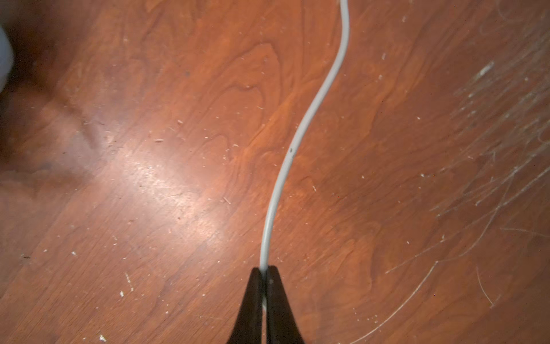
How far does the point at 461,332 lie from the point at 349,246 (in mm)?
132

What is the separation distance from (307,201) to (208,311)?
0.453 feet

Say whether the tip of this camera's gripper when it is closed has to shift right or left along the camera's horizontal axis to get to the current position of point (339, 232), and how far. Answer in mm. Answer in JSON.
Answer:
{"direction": "right", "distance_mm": 67}

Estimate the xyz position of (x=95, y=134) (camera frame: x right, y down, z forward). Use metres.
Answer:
(-0.142, -0.027, 0.164)

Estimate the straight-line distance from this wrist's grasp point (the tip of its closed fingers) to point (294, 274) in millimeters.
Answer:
95

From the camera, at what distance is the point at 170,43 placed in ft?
0.492

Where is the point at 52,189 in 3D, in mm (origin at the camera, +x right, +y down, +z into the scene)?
(-190, 18, 173)

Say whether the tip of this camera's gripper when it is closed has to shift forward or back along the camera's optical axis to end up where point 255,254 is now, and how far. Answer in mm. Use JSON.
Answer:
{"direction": "forward", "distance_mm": 80}

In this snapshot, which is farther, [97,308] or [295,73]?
[97,308]

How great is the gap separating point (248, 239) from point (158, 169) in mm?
97

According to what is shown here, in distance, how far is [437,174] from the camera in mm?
157

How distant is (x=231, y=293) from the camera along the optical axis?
0.597ft

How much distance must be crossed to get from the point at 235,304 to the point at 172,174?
0.128 m

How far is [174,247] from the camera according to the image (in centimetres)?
17.7

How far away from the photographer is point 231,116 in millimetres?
157

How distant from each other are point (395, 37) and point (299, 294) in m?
0.213

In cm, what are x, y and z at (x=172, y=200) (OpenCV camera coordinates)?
(-8.0, 2.7, 17.0)

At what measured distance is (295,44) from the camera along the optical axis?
0.146 meters

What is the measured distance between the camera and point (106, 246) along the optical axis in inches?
7.08

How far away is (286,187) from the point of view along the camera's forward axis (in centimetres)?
16.4

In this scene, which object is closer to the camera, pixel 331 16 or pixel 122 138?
pixel 331 16

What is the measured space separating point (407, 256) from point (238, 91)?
0.195 metres

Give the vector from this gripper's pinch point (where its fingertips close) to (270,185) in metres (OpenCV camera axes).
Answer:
(0.007, -0.037, 0.070)

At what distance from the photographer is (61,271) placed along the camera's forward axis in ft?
0.611

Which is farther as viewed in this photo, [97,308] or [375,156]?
[97,308]
